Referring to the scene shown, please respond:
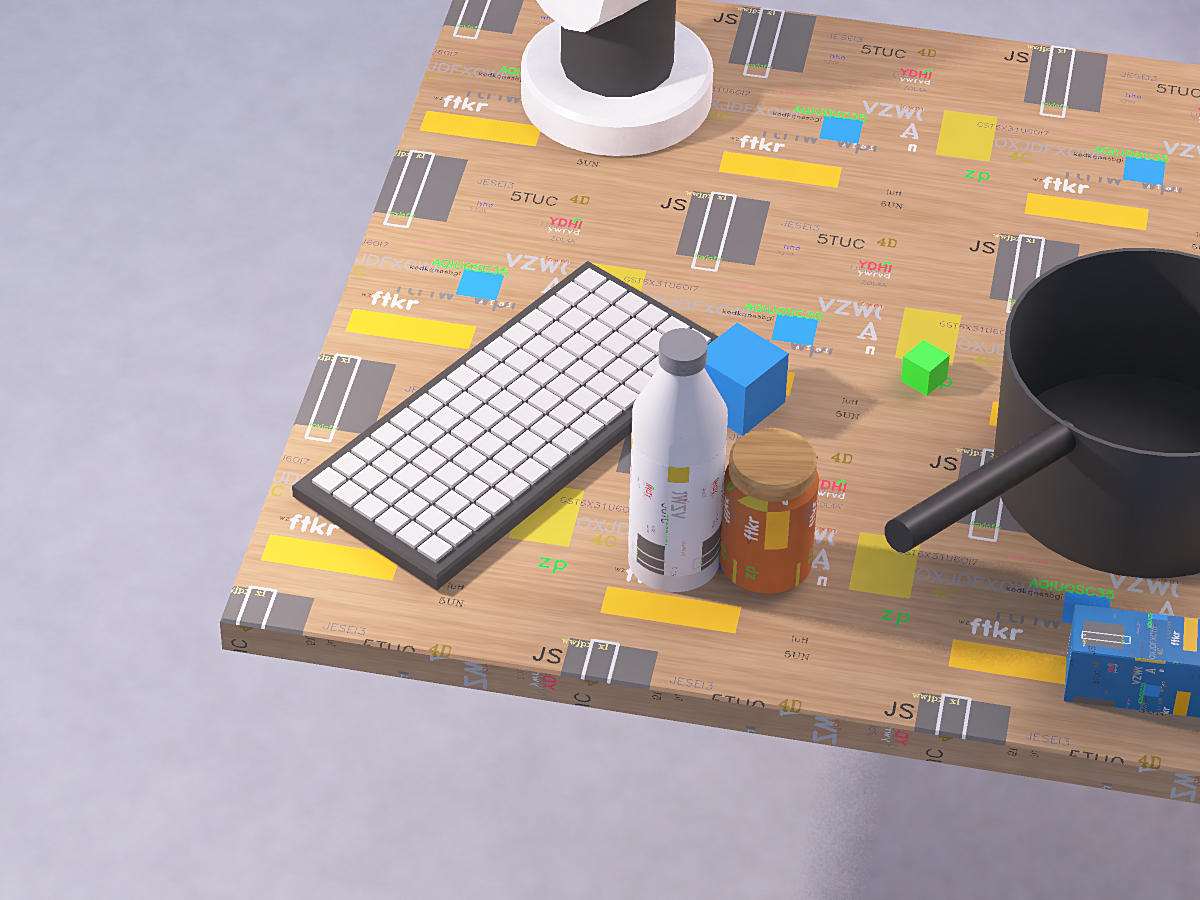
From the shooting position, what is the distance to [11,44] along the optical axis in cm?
368.3

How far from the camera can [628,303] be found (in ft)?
7.984

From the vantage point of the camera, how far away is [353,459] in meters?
2.319

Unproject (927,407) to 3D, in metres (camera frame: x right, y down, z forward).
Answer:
(0.225, -0.029, 2.388)

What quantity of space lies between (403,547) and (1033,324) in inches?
17.69

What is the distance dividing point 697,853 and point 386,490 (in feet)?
2.386

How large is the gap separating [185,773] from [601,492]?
2.552 feet

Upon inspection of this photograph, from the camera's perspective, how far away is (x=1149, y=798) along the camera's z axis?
2967 mm

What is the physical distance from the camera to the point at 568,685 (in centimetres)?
221.4

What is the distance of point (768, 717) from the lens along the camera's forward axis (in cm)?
219.8

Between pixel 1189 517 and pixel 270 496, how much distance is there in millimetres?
604

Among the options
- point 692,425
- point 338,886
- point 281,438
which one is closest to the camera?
point 692,425

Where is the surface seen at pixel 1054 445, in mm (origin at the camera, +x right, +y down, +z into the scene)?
(287, -3, 2198)

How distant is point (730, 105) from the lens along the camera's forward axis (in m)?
2.619

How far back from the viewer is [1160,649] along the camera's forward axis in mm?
2166

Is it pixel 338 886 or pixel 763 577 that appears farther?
pixel 338 886

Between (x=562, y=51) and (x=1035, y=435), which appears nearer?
(x=1035, y=435)
